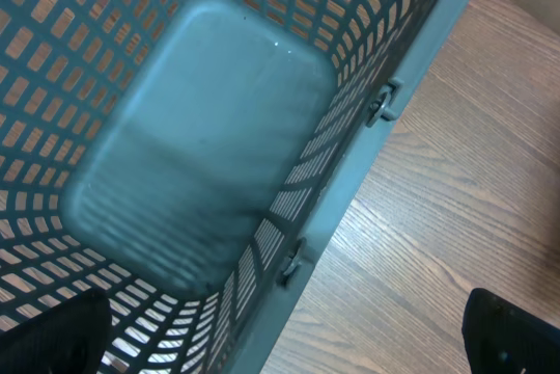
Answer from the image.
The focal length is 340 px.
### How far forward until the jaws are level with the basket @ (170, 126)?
14.1 in or so.

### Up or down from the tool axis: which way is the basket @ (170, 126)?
Shift down.

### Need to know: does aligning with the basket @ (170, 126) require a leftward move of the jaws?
yes

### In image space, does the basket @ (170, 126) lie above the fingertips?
Yes.

